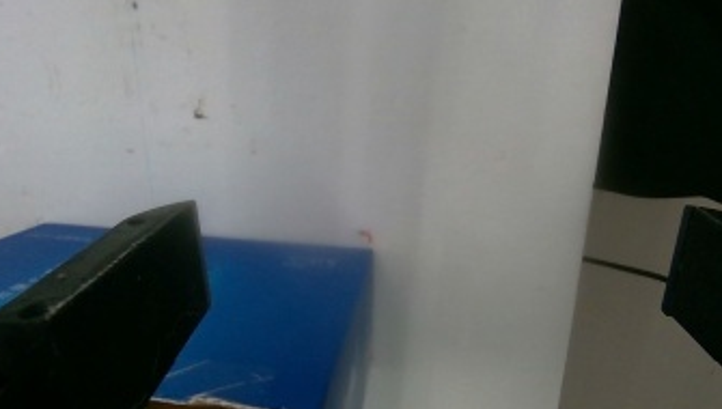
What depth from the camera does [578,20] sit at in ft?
0.87

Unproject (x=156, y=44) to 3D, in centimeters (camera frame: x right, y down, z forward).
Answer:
(-13.0, -10.3, 30.5)

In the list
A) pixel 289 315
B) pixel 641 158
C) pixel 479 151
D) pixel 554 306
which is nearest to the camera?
pixel 289 315

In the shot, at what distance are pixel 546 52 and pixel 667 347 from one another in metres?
0.99

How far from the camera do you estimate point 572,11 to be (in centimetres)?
26.3

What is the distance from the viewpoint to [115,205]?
343 mm

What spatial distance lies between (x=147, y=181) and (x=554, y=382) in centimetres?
32.5

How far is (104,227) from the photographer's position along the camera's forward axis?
1.148ft

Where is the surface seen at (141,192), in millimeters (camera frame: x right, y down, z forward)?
(-154, -8, 337)

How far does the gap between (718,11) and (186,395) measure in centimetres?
41.8

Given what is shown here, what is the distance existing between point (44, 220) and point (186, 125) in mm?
139

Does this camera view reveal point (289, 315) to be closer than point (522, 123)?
Yes

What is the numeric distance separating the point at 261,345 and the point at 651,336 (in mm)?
1040

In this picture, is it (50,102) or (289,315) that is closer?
(289,315)

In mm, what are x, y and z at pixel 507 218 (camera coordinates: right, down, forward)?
(97, 9, 304)

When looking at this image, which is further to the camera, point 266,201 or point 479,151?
point 266,201

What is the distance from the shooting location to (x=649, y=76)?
354 mm

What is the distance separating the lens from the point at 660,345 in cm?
97.7

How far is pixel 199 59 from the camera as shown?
30.4 centimetres

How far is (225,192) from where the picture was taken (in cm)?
32.8

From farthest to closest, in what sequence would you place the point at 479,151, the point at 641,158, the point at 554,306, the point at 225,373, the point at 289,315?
the point at 641,158 > the point at 554,306 > the point at 479,151 > the point at 289,315 > the point at 225,373

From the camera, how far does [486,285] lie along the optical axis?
31.9cm

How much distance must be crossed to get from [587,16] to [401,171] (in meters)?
0.14
